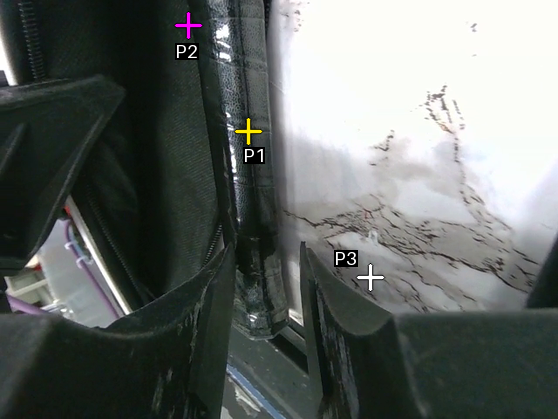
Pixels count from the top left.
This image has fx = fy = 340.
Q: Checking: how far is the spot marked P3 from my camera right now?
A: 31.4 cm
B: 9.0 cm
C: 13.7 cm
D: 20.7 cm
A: C
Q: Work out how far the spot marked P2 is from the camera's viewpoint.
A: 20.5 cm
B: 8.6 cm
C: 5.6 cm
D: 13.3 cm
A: D
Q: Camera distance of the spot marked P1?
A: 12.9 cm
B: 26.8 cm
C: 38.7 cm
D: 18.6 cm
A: A
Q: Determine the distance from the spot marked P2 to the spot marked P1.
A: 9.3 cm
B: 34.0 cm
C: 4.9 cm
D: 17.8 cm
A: C
